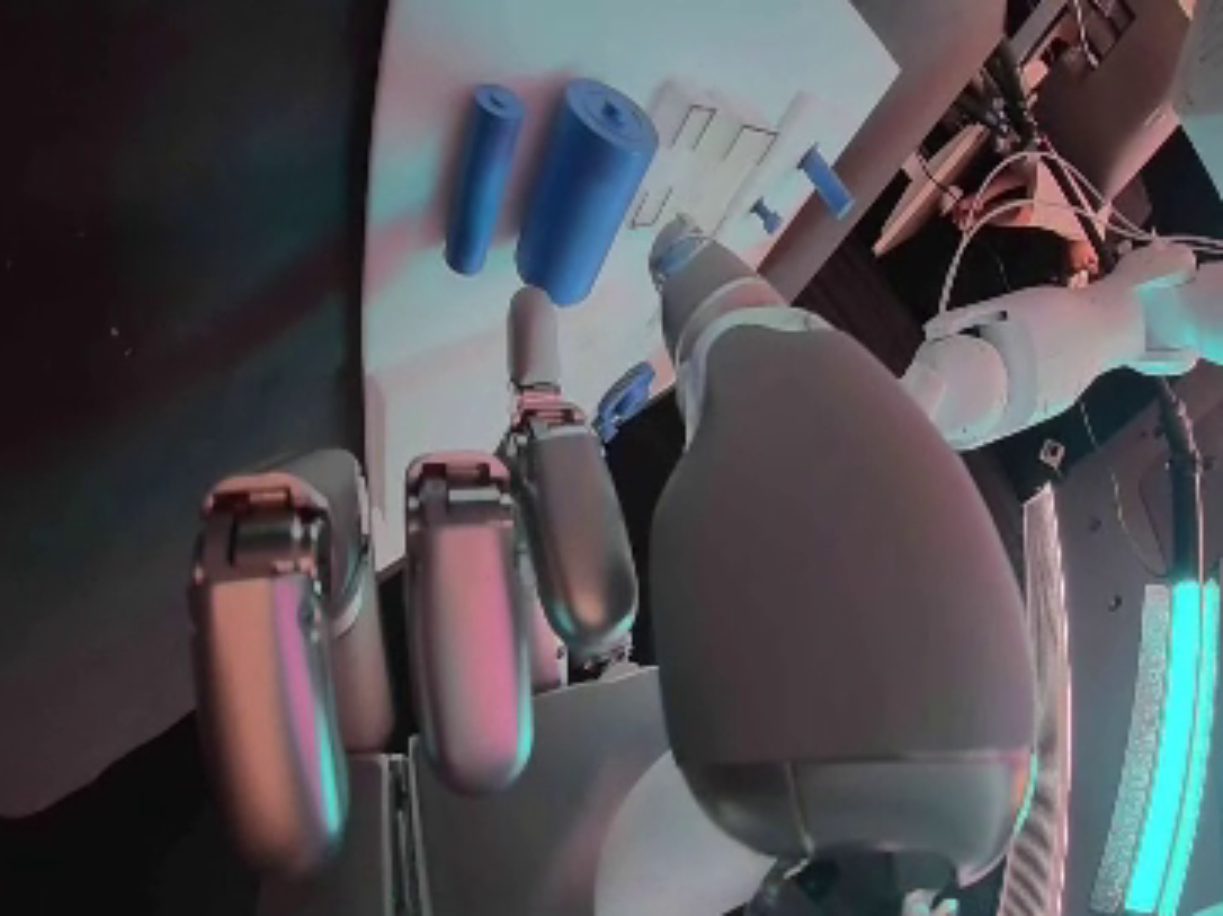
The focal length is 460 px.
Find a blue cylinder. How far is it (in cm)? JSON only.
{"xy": [599, 150], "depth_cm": 11.9}
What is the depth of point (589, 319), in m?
0.263
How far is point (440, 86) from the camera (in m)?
0.101
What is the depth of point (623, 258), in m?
0.237
